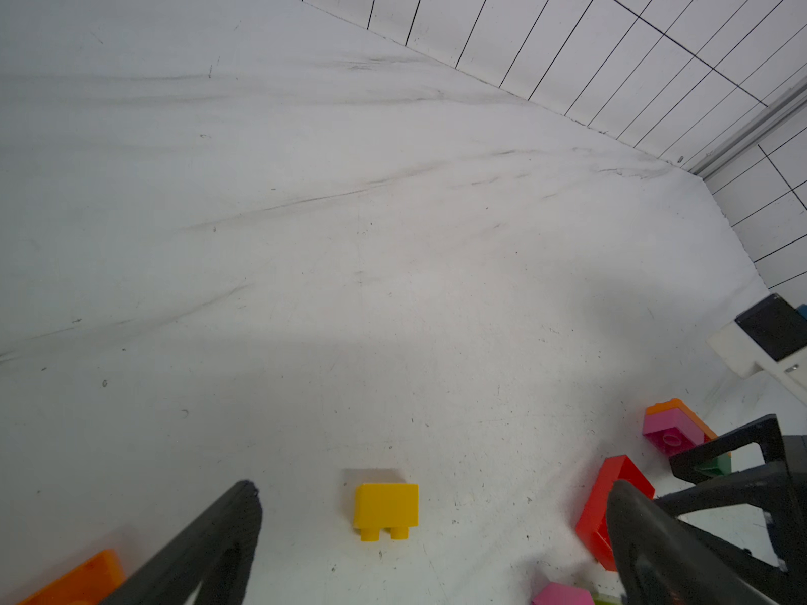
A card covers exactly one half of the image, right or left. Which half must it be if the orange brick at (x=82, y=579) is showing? right
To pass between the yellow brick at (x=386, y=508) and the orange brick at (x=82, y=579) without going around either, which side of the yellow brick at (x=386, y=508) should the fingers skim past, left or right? left
